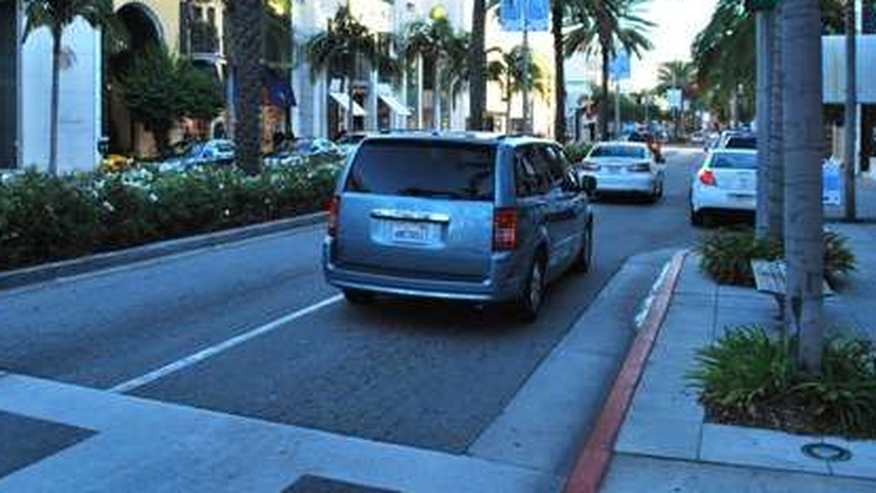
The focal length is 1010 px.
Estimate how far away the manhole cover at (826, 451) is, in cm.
541.8
